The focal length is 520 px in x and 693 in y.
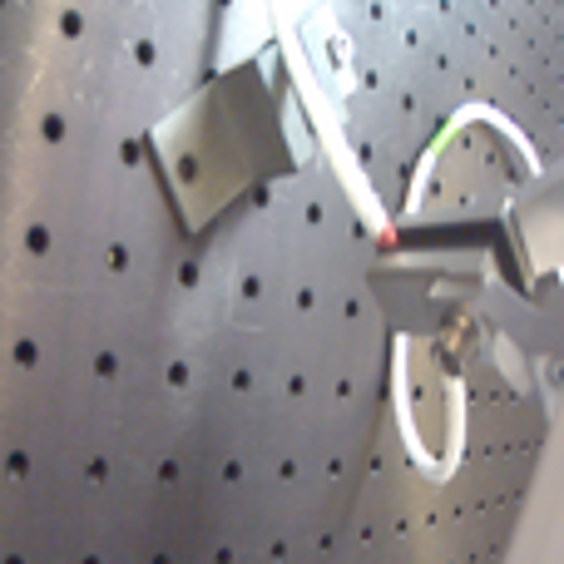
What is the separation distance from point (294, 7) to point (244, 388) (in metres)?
0.108

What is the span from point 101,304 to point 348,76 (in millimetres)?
116

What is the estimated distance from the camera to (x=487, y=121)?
0.849ft

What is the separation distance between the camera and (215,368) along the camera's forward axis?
172 mm

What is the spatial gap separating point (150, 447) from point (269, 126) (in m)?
0.084

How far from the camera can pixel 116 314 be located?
0.151 m

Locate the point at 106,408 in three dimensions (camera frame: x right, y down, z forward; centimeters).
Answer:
(-5.3, 2.9, 15.0)

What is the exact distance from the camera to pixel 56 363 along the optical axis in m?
0.140

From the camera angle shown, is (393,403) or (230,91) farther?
(393,403)

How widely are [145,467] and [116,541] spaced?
0.021 meters

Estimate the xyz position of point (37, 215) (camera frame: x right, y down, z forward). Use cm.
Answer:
(-6.9, -1.4, 13.5)

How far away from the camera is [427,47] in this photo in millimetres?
236

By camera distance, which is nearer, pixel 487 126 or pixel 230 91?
pixel 230 91

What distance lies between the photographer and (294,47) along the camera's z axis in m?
0.144

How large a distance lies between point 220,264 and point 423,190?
0.349 feet

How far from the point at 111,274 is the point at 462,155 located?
0.184 meters

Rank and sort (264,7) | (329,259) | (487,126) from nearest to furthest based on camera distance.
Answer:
(264,7) → (329,259) → (487,126)

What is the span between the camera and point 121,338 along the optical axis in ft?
0.499

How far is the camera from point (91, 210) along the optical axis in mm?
145

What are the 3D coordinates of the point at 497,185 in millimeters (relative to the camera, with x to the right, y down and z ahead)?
(122, -41, 277)

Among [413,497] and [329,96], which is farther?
[413,497]

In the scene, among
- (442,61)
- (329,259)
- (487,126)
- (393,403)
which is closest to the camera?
(329,259)

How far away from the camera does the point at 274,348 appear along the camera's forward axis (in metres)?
0.187
